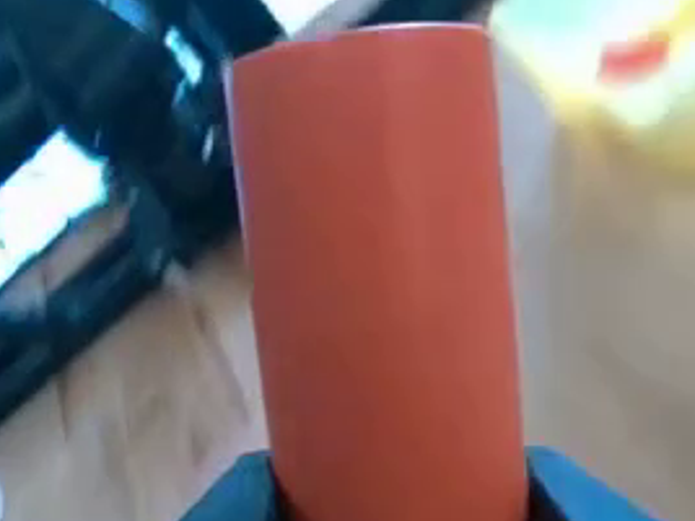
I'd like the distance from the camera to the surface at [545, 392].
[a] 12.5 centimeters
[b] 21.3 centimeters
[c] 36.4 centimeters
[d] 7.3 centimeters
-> [c] 36.4 centimeters
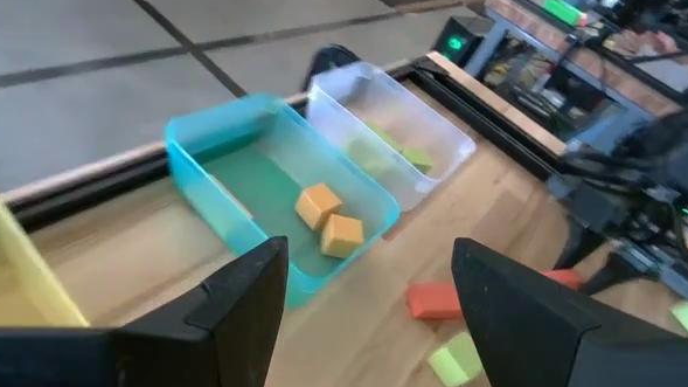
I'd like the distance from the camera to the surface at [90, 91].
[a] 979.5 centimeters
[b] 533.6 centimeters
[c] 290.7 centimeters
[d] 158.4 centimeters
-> [d] 158.4 centimeters
